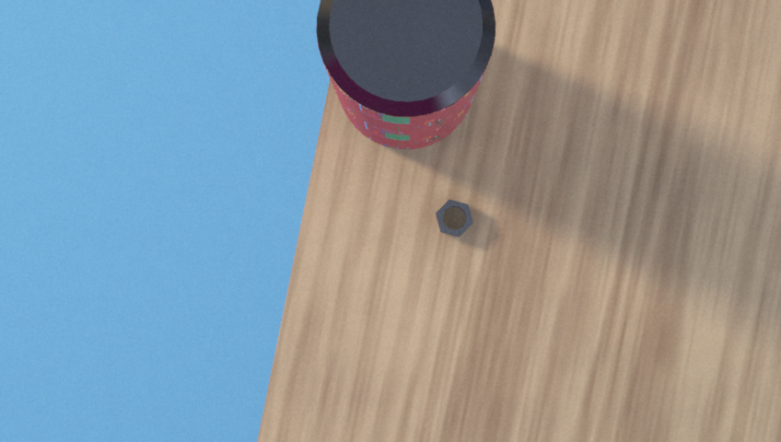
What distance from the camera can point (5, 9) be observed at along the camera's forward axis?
127.4cm

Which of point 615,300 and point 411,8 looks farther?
point 615,300

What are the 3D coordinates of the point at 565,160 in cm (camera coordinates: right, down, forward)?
(6.7, -2.3, 55.4)

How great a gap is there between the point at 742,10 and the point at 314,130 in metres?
0.742

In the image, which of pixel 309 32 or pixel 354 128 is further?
pixel 309 32

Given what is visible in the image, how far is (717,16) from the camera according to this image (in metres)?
0.555

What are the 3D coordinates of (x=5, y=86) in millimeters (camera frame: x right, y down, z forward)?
(-340, -119, 1272)

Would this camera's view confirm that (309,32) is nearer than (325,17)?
No

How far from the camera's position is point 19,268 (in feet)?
4.159

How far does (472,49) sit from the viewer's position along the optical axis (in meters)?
0.421

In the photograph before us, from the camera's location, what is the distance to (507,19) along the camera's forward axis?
0.555m

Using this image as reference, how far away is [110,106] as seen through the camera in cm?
127.1

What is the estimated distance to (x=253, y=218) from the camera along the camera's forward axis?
1.266 m

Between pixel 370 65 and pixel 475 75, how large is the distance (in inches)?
1.22

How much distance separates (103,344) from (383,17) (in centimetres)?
89.6

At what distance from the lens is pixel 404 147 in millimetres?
541

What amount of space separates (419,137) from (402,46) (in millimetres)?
83

